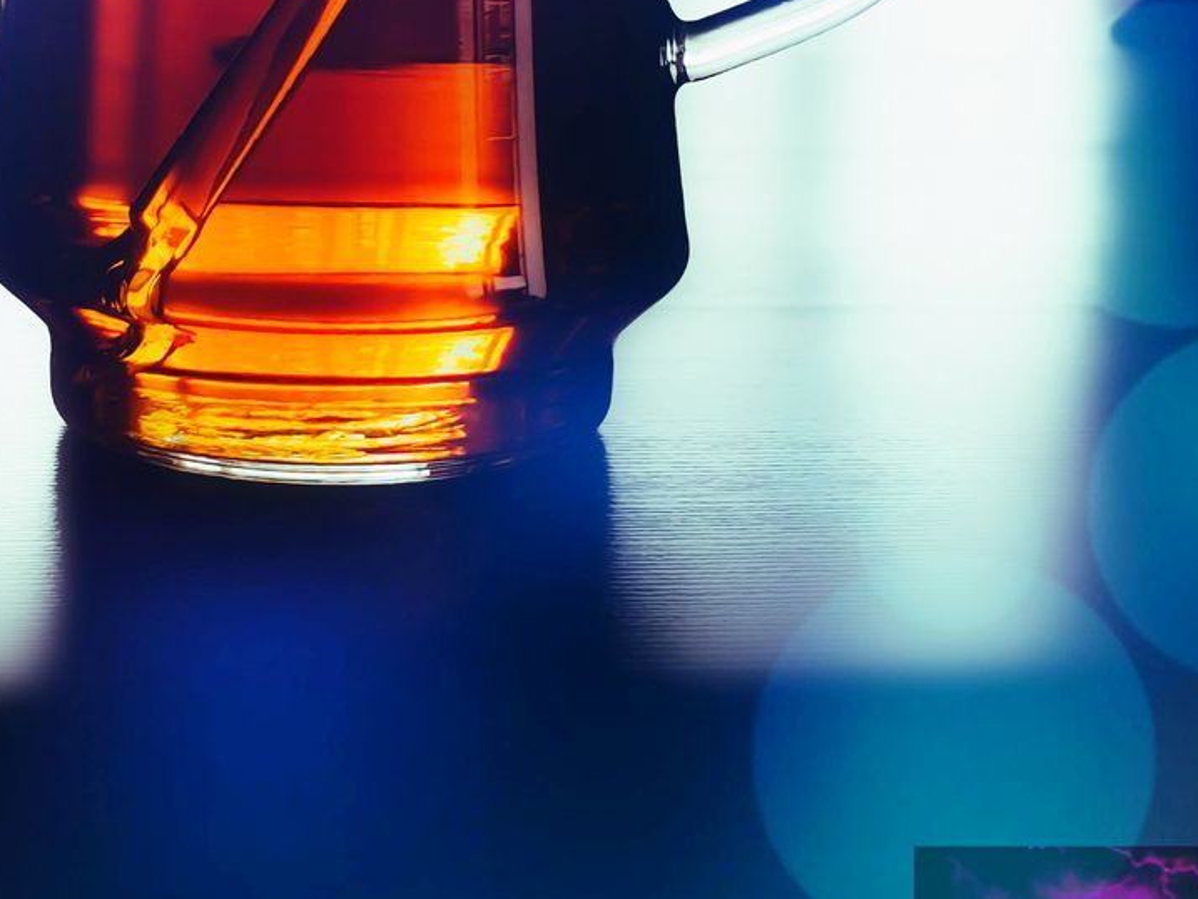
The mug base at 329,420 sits 30.1 cm from the camera.
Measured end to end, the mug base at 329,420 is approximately 5.5 cm.
